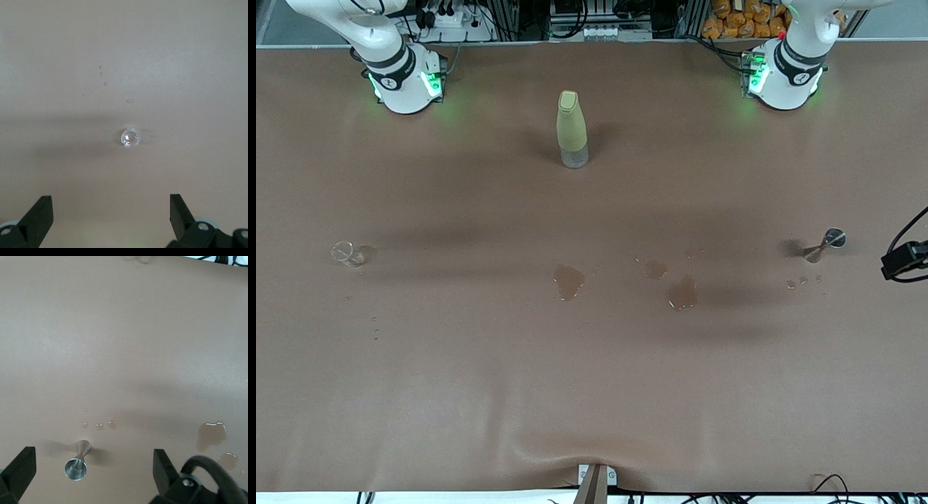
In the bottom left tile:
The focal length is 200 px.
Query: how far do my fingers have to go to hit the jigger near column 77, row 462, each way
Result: 5.7 centimeters to the left / 14.4 centimeters down / 27.3 centimeters forward
